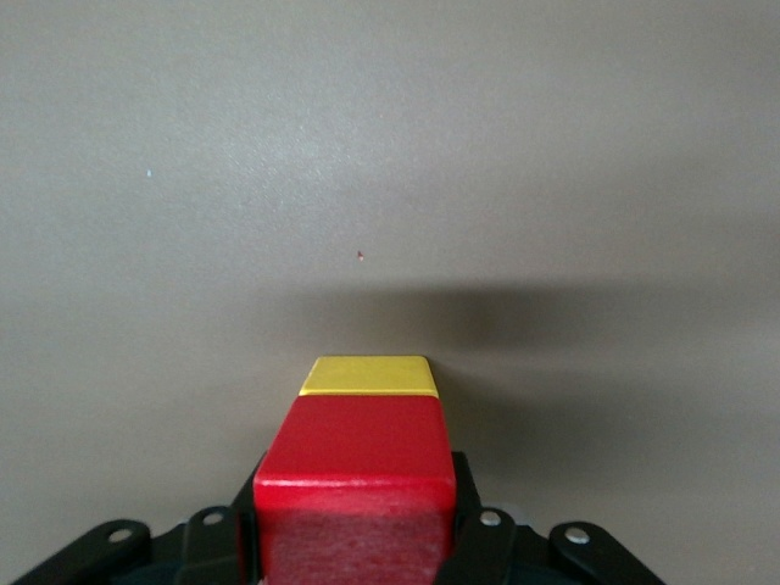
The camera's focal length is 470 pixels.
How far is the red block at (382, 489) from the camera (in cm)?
11.8
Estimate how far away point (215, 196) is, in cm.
20.3
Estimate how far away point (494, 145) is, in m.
0.204
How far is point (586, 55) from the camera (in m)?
0.199
